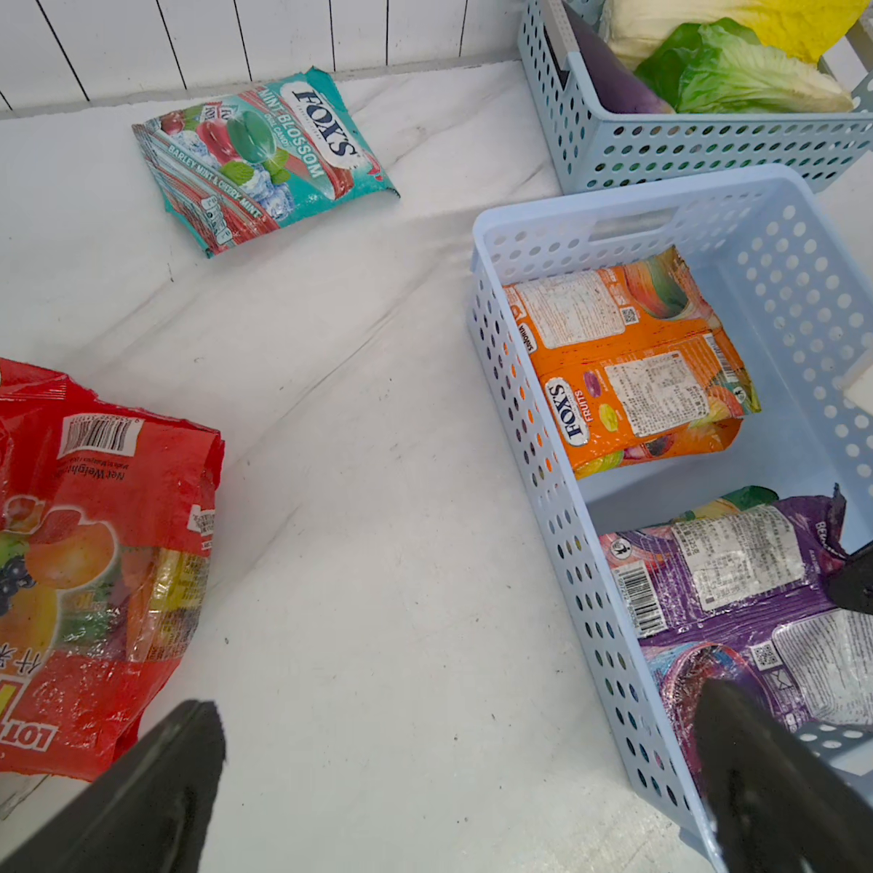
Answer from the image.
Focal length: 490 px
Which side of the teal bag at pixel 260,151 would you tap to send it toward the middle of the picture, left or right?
left

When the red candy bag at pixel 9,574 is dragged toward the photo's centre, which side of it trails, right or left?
left

